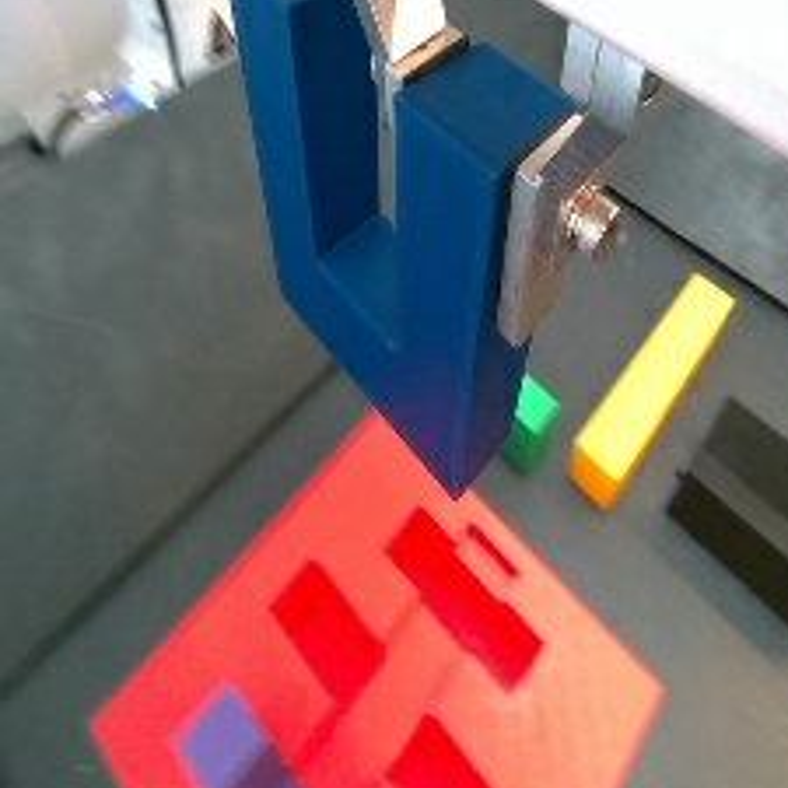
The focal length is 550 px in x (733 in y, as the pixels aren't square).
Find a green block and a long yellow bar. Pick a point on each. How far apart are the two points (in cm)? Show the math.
Green block: at (530, 439), depth ≈ 42.0 cm
Long yellow bar: at (611, 443), depth ≈ 41.8 cm
Offset across the image ≈ 6.1 cm
Depth offset = 42.0 - 41.8 = 0.2 cm
Straight-line distance = √(offset across the image² + depth offset²) = √(6.1² + 0.2²) = 6.1 cm
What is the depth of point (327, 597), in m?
0.380
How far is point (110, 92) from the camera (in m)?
0.611
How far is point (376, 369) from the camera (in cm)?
19.6
